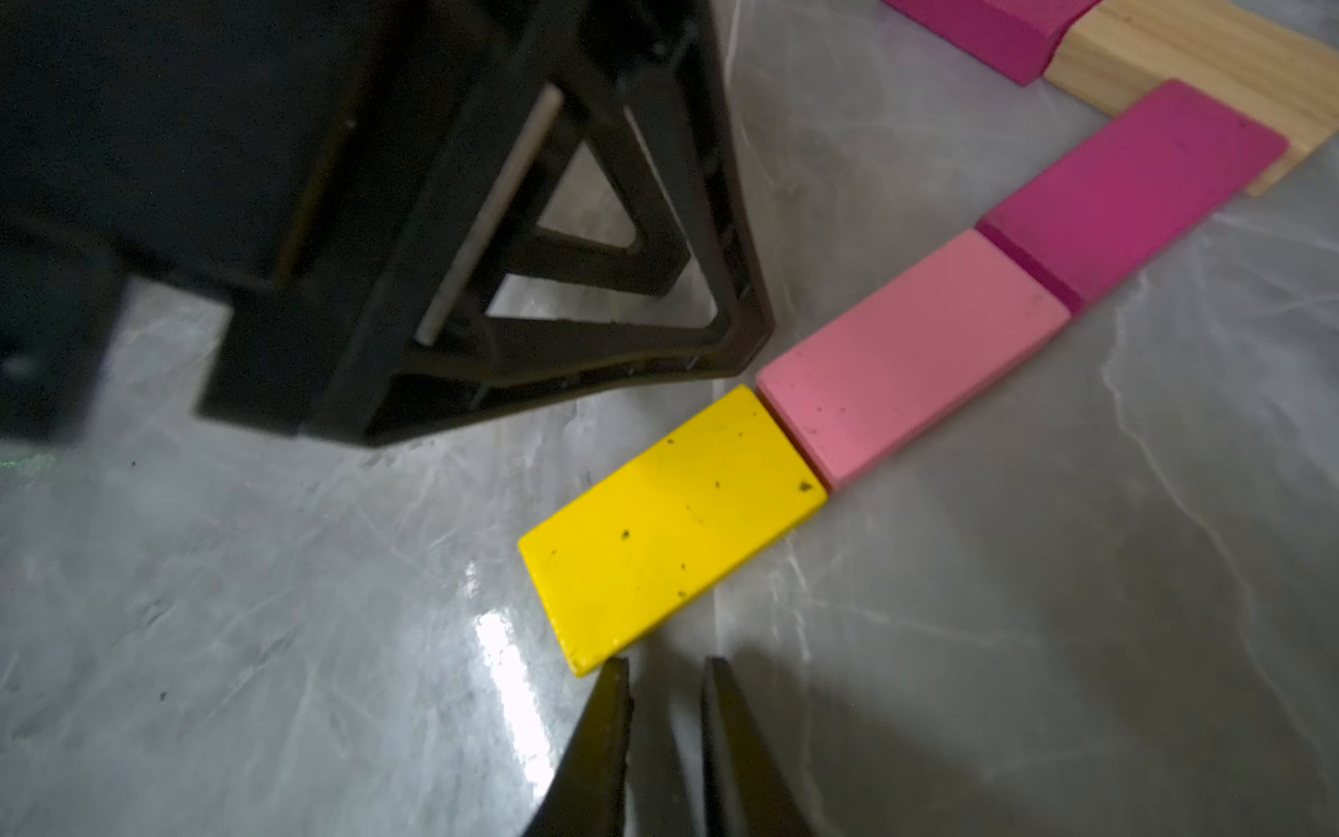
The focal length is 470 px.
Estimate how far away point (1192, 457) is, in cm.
9.8
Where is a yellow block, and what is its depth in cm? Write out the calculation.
Pixel: (674, 522)
Opposite edges: (546, 612), (789, 441)
Span in pixels = sqrt((789 - 546)^2 + (612 - 441)^2) = 297 px
Actual span ≈ 6.0 cm
Distance = focal length * actual span / span in pixels = 470 * 6.0 / 297 = 9.5 cm
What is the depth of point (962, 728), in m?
0.090
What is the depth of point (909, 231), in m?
0.128
